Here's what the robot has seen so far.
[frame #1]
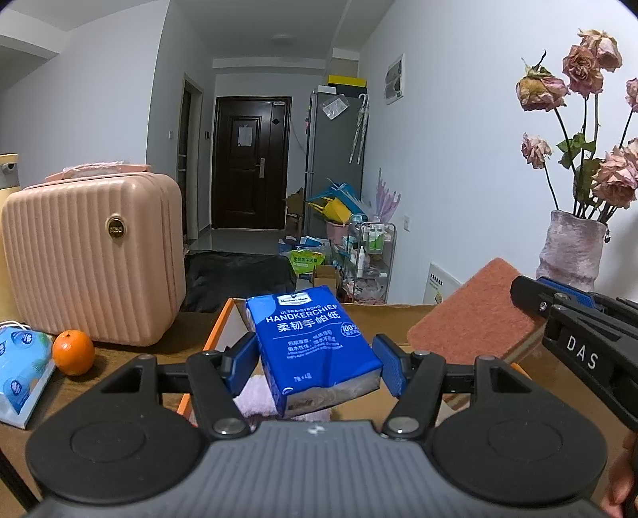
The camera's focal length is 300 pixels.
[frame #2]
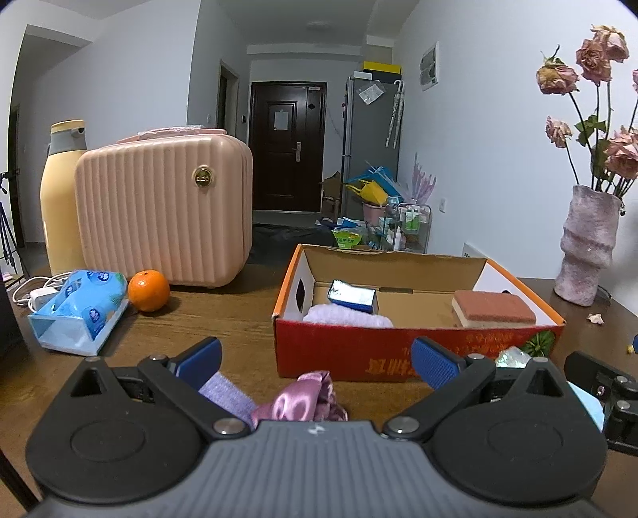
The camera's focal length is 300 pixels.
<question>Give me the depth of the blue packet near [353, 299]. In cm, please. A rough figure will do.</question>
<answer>33 cm</answer>
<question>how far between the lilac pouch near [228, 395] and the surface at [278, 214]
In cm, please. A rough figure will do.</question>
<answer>445 cm</answer>
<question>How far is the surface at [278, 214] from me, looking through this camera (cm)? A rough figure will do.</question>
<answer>453 cm</answer>
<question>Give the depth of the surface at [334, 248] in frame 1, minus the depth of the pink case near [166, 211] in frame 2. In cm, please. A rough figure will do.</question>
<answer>218 cm</answer>
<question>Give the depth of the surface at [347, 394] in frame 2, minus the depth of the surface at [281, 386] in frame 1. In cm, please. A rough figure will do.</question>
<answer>15 cm</answer>
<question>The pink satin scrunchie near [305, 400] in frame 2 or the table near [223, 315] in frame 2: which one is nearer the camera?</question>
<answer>the pink satin scrunchie</answer>
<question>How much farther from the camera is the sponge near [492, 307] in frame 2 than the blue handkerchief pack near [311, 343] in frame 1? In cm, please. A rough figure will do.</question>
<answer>16 cm</answer>
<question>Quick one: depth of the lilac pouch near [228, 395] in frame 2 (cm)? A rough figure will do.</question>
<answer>21 cm</answer>
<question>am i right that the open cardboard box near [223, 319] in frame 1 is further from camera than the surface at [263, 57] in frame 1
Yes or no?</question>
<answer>no</answer>
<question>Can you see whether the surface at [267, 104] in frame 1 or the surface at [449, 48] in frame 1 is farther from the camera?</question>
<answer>the surface at [267, 104] in frame 1</answer>
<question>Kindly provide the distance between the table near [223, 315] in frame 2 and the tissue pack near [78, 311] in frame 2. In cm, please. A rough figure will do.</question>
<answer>19 cm</answer>
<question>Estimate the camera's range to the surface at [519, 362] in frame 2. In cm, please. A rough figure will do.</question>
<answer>21 cm</answer>
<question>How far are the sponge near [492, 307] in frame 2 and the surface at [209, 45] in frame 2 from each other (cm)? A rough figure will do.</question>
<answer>328 cm</answer>
